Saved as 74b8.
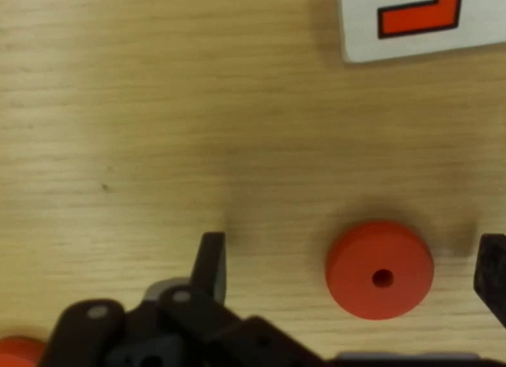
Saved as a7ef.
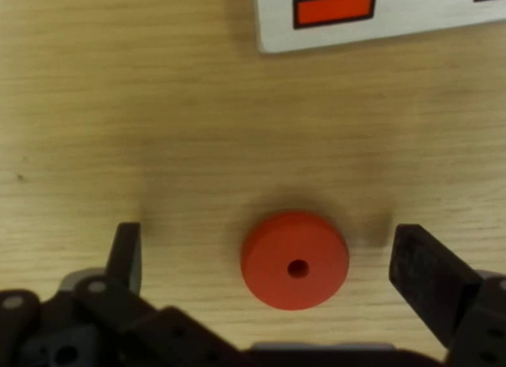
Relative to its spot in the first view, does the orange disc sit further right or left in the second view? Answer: left
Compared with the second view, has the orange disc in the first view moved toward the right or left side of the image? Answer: right
